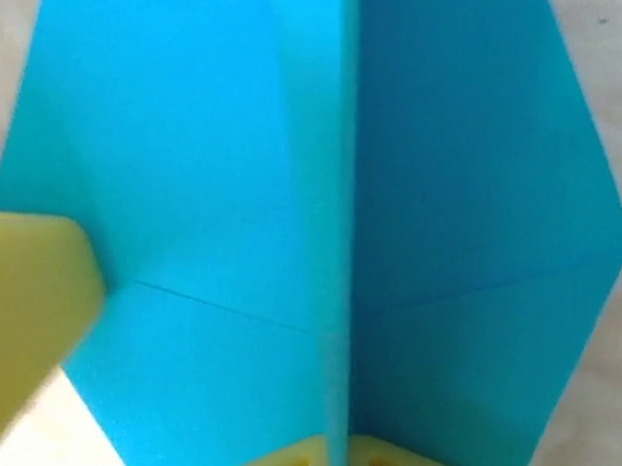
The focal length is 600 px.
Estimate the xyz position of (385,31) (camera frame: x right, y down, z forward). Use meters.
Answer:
(0.010, -0.026, 0.078)

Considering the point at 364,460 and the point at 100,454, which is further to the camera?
the point at 100,454

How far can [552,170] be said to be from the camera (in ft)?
0.269

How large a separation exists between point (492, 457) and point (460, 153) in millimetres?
48

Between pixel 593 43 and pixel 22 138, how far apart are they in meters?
0.085

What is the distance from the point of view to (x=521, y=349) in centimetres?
8.7

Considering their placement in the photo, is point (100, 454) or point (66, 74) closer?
point (66, 74)

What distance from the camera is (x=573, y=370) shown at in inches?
3.48

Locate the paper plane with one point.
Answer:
[309,171]

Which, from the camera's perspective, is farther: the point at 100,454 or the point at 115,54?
the point at 100,454

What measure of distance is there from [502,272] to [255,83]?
0.043 meters

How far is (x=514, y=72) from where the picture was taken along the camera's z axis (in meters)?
0.080

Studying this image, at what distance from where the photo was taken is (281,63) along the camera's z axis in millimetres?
79

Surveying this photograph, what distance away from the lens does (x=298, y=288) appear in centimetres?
8.9

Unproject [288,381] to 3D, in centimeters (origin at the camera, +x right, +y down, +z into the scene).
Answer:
(-0.4, 2.4, 9.6)

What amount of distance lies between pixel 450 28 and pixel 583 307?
0.145 ft

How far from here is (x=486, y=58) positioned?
80 millimetres

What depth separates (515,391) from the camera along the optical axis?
8.9 centimetres
